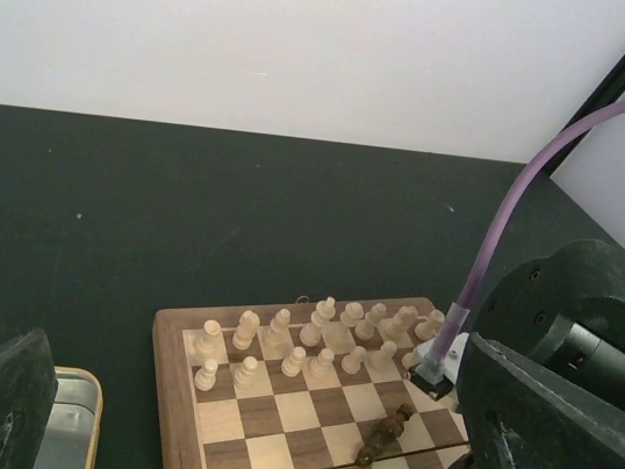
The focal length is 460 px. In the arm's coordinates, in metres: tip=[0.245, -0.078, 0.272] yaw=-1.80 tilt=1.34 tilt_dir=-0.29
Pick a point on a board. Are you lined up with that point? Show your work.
Board: at (280, 428)
Going straight down, the gripper lands: below the picture
Offset right in the picture ≈ 0.085 m
Offset up in the picture ≈ 0.103 m
Picture right, in the arm's axes = (cos(yaw), sin(yaw)) = (cos(-1.80), sin(-1.80)) = (-0.227, -0.974)
Picture up, in the arm's axes = (-sin(yaw), cos(yaw)) = (0.974, -0.227)
Move = offset right × picture right + offset up × picture up = 0.085 × (-0.227, -0.974) + 0.103 × (0.974, -0.227) = (0.081, -0.106) m
New position = tip + move = (0.245, -0.078) + (0.081, -0.106) = (0.326, -0.184) m
Length of the move = √(0.081² + (-0.106)²) = 0.133 m
Lined up (within 0.02 m)? 0.133 ≥ 0.02, so no
